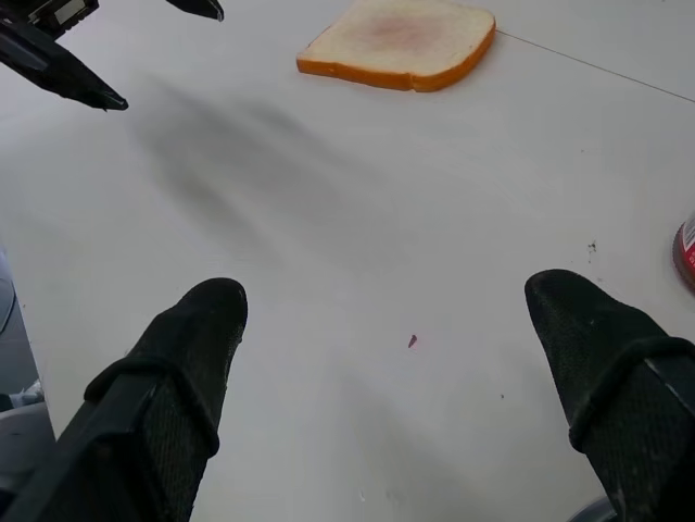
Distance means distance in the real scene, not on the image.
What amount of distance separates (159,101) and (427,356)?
312mm

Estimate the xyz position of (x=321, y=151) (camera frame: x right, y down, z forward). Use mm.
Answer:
(-14, -74, 289)

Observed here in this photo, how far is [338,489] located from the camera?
0.571 ft

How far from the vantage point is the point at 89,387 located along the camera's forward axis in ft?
0.207

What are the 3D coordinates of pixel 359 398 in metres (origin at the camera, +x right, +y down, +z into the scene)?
(0.008, 0.060, 0.190)

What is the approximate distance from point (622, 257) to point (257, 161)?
0.224 m

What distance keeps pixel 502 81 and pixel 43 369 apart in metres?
0.338

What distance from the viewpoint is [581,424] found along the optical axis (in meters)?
0.076

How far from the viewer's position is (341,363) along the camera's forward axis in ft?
0.654

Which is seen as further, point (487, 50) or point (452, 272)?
point (487, 50)

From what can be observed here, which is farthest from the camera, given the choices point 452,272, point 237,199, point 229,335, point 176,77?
point 176,77

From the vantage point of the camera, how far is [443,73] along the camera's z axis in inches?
11.70

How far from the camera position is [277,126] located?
1.027 feet

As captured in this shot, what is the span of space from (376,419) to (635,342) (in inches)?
5.29

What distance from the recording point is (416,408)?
0.183m

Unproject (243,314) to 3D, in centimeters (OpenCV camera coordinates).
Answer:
(-2.3, 1.2, 9.8)

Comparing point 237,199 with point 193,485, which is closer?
point 193,485

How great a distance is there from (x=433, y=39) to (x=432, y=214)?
17.3cm

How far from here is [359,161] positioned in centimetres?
27.6

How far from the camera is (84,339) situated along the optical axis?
244mm

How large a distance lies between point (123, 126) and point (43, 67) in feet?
0.614

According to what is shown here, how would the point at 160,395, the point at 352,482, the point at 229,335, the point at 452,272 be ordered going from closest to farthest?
the point at 160,395
the point at 229,335
the point at 352,482
the point at 452,272

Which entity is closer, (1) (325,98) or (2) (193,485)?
(2) (193,485)
